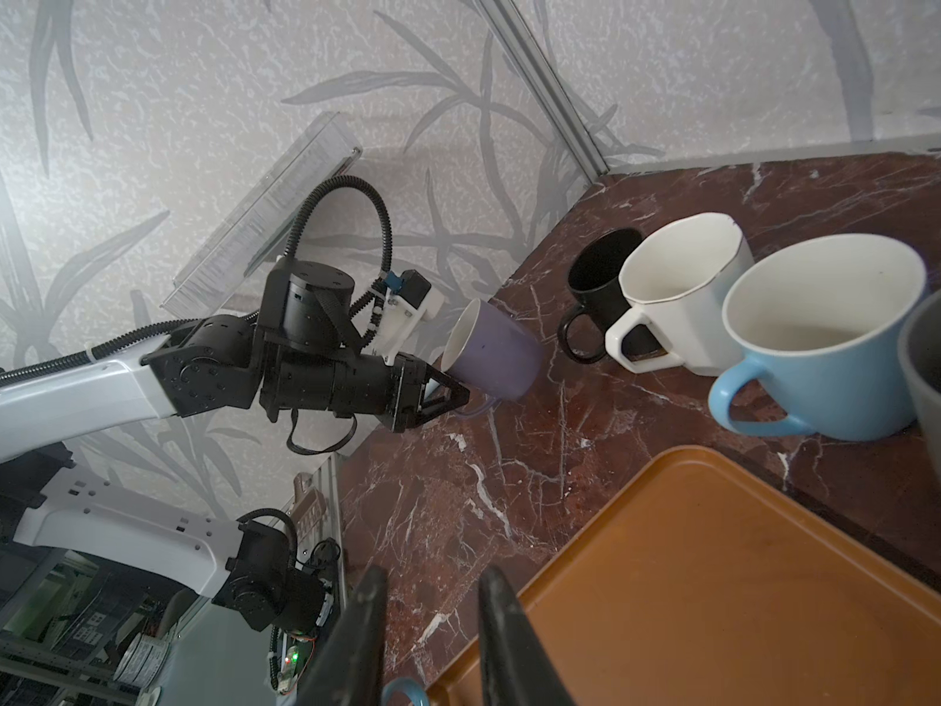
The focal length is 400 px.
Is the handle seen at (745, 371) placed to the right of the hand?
Yes.
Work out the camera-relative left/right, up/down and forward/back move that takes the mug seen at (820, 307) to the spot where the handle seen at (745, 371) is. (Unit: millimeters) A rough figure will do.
Left 64 mm, down 38 mm and back 21 mm.
